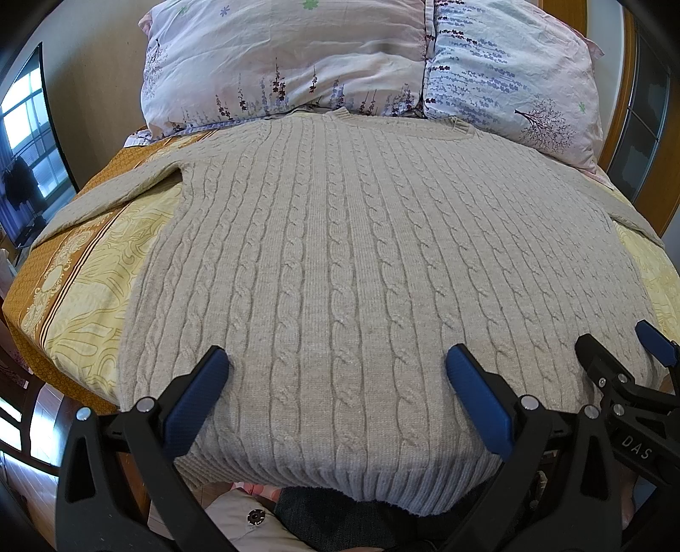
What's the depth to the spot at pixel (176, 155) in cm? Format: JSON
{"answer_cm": 24.2}

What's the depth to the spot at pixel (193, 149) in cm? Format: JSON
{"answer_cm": 25.0}

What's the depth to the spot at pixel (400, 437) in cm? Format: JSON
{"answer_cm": 8.5}

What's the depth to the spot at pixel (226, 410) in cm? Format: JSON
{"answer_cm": 9.1}

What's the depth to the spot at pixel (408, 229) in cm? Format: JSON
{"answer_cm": 16.1}

